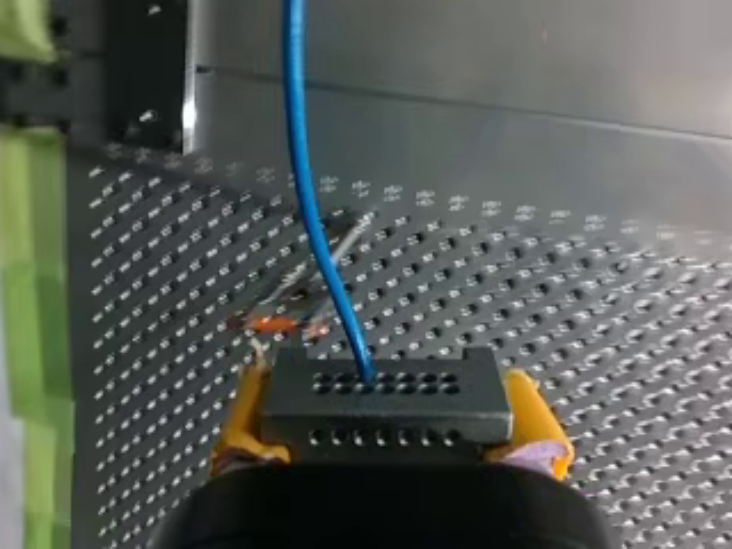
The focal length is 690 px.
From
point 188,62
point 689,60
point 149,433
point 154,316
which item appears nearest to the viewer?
point 689,60

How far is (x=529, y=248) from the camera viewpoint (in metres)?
0.412

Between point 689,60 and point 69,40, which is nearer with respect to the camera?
point 689,60

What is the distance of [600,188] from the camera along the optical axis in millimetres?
394

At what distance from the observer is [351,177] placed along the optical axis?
418mm

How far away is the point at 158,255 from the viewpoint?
45.7 cm

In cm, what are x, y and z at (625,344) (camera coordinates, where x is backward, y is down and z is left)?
(-41.9, 4.3, -15.9)

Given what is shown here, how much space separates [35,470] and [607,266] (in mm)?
445

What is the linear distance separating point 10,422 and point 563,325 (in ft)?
1.349

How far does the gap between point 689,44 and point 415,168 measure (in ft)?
0.519

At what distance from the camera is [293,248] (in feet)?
1.454

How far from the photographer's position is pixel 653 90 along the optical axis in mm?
373

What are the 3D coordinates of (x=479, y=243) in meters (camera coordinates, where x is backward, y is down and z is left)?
(-0.420, -0.019, -0.069)

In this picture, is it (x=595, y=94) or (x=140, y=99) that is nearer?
(x=595, y=94)

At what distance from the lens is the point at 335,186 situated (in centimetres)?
42.2

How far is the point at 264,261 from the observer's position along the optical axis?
445 millimetres

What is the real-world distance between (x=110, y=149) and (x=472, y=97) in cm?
22.7

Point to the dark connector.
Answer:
(387,394)
